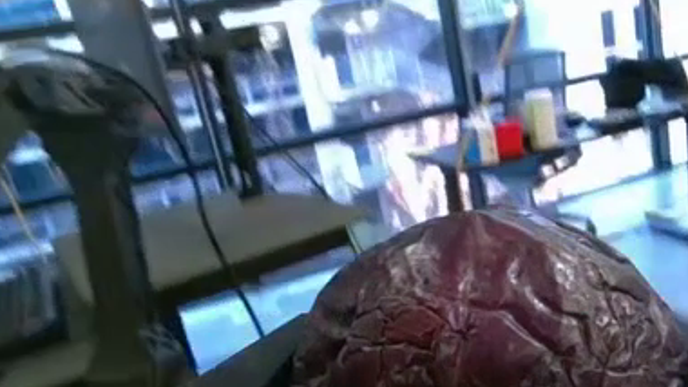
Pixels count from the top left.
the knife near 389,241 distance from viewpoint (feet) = Can't see any knife.
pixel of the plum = 486,378
